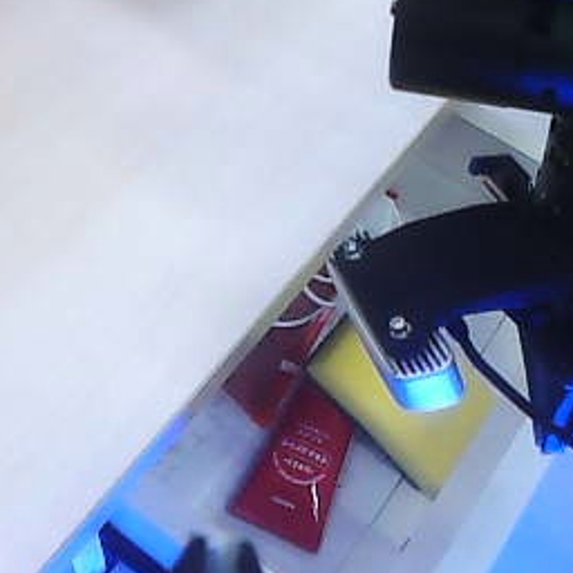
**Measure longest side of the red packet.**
8.1 cm.

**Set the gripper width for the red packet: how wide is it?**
4.5 cm.

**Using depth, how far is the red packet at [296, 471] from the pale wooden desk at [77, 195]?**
20.9 cm.

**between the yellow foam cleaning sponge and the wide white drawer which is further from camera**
The yellow foam cleaning sponge.

